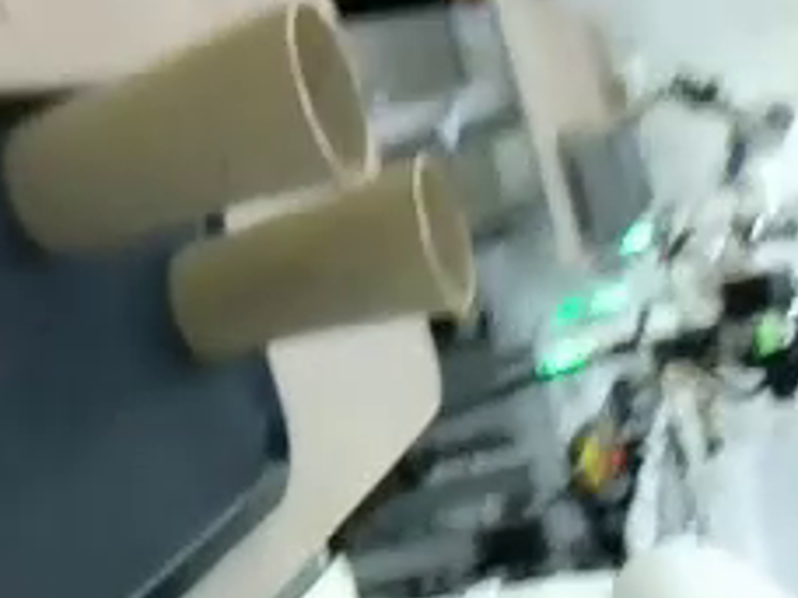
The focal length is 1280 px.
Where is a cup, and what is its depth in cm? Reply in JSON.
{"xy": [253, 117], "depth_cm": 52.8}
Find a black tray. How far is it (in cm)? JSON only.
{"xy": [96, 459], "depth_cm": 60.7}
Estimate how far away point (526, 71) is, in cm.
227.9
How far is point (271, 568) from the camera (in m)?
0.76
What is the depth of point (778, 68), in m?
5.06
